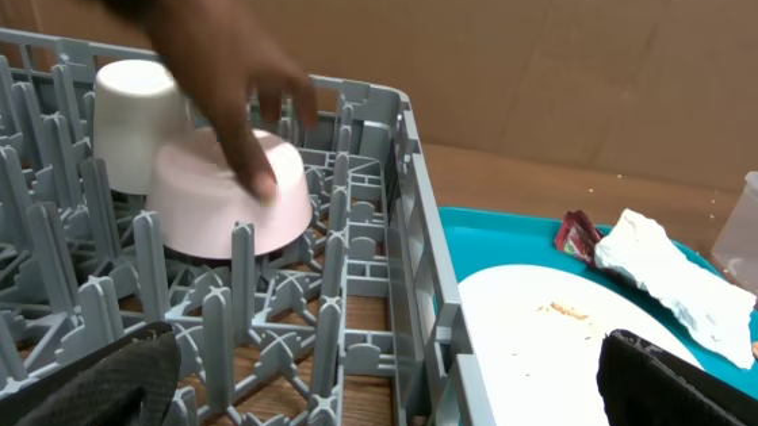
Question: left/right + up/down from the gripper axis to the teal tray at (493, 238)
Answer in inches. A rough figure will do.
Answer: Move 4in to the right and 6in down.

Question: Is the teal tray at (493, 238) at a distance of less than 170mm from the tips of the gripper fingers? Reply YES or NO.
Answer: NO

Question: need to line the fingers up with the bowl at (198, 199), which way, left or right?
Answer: Left, no doubt.

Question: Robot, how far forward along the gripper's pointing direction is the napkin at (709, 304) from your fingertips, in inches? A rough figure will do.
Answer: About 8in, forward only.

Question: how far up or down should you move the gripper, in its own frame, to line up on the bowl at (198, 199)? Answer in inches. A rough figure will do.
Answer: It's 2in down.

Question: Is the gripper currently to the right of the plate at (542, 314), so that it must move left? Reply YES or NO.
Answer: NO

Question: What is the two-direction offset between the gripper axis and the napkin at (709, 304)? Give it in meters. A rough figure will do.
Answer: It's 0.26m to the right and 0.17m down.

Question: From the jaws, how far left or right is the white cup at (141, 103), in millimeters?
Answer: Something like 178mm to the left.

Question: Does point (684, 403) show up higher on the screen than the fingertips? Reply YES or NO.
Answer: NO.

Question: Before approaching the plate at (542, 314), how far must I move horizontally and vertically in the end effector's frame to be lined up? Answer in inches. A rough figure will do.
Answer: Shift 5in to the right and 6in down.

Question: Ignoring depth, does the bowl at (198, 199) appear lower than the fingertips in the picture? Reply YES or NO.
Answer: NO.

